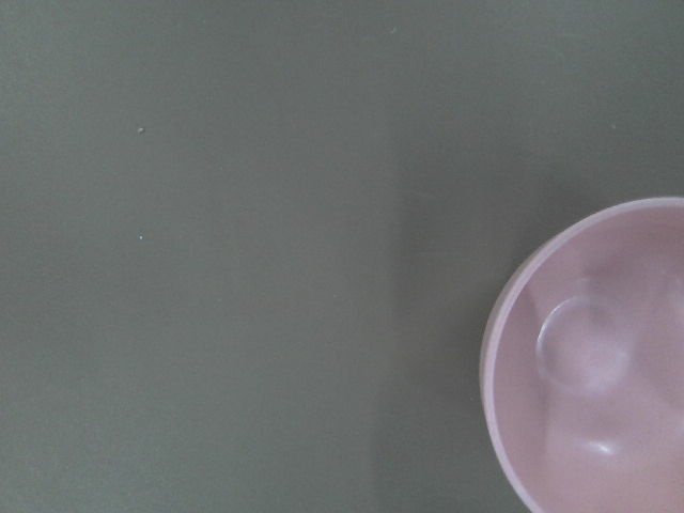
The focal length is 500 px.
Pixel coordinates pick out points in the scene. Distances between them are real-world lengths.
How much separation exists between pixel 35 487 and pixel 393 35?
0.883ft

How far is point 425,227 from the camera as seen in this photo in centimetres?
23.4

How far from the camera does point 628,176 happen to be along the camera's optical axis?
237mm

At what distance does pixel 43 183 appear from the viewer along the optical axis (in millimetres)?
229

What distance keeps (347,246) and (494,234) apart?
69mm

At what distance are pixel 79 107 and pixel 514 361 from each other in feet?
0.754

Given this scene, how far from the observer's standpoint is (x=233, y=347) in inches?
9.14

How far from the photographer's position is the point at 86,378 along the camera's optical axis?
23.0cm

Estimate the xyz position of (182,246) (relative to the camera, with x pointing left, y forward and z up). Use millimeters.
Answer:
(74, 231, 6)

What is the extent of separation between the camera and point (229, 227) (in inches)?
9.11

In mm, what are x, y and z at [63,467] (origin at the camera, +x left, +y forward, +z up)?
(130, 230, -97)

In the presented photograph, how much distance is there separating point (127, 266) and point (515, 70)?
0.204m

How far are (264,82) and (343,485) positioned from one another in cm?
19.2

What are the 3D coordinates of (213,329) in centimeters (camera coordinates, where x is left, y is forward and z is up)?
(6.0, 23.2, -3.3)

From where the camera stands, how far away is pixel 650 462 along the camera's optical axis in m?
0.221

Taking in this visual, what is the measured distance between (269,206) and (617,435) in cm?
19.0

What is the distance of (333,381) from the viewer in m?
0.234

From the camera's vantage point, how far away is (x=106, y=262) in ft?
0.754
